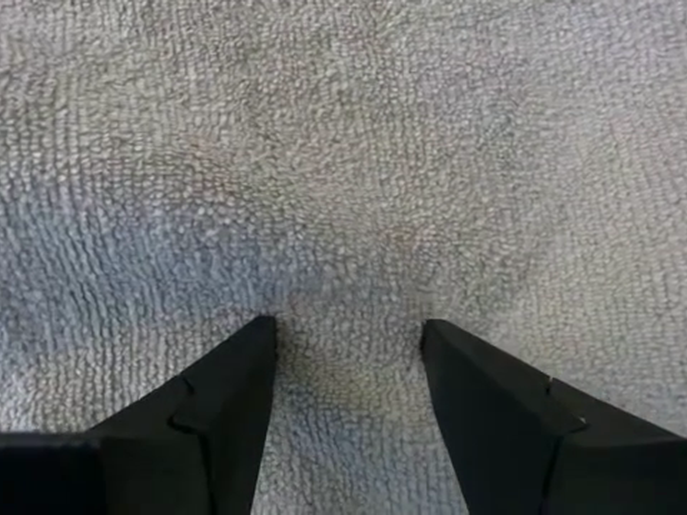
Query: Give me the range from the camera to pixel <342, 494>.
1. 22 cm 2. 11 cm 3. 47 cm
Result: 2.
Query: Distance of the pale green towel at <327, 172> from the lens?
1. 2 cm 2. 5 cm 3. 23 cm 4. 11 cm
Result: 4.
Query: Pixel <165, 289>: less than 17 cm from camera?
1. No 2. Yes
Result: 2.
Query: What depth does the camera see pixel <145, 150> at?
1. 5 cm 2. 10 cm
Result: 2.
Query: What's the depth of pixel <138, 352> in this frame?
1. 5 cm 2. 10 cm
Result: 2.
